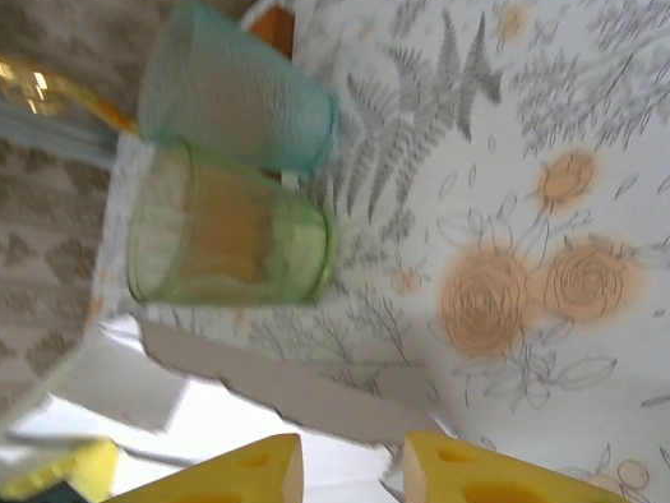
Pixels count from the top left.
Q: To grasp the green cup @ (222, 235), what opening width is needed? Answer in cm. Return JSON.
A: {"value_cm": 6.9}
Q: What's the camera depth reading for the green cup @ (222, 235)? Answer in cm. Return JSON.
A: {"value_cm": 22.5}
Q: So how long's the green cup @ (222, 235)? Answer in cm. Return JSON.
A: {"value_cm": 11.2}
